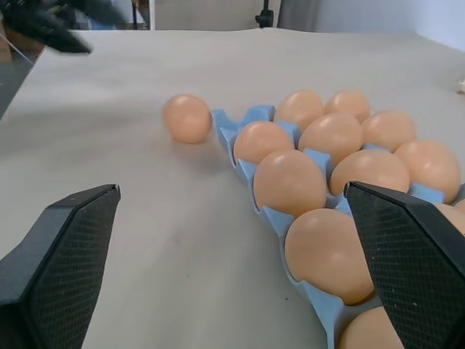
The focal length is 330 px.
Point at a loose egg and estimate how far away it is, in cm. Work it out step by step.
Location: (187, 117)
Edges: (187, 94), (187, 143)
Size in pixels = 143 − 94 = 49 px
Real size ≈ 4.3 cm
Depth = focal length × real size ÷ size in pixels = 330 × 4.3 ÷ 49 = 29.0 cm
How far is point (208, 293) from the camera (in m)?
0.180
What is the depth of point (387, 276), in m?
0.079
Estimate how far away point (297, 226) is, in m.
0.163
